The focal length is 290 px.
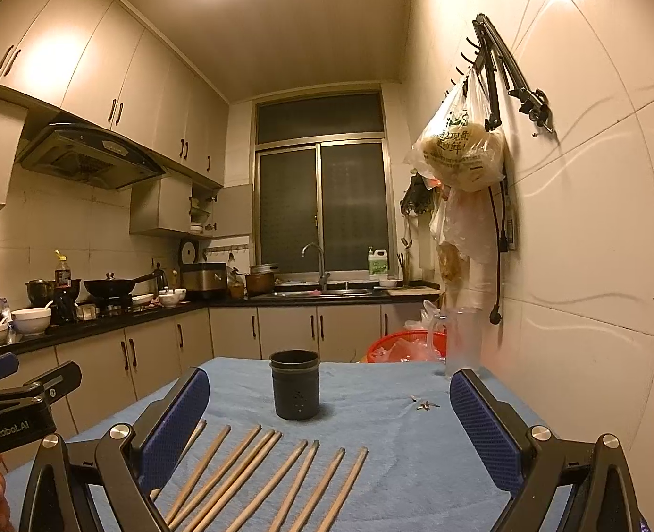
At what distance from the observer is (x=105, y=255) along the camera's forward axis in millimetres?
1424

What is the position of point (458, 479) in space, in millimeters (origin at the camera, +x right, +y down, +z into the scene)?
(149, 237, 235)

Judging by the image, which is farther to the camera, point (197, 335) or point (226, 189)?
point (226, 189)

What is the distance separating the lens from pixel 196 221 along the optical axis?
230.2cm

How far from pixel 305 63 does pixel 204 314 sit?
80.00 inches

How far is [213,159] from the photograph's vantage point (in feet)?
7.011

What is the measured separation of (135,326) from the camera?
1.094m

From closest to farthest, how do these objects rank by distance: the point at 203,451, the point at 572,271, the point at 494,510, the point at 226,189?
the point at 494,510 → the point at 203,451 → the point at 572,271 → the point at 226,189

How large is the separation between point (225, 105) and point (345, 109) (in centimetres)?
110.5

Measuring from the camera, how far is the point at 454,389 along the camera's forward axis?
0.100 m

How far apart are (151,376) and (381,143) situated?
230.6cm

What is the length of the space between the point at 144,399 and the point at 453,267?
3.869 ft

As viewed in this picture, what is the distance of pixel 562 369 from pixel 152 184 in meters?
2.163

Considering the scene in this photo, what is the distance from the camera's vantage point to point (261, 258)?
237.6 cm

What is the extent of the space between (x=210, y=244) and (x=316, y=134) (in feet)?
4.277

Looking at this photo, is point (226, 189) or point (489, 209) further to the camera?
point (226, 189)

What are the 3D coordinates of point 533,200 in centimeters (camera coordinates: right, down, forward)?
(46.7, -15.7, 52.4)

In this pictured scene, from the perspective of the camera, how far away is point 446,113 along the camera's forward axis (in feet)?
2.181

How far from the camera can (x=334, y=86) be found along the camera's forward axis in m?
2.242

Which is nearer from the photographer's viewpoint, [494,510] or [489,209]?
[494,510]

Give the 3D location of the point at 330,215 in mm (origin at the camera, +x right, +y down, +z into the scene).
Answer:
(24, -404, 2309)

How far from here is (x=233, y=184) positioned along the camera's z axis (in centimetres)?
232.7

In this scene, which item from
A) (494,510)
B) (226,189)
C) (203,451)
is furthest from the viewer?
(226,189)
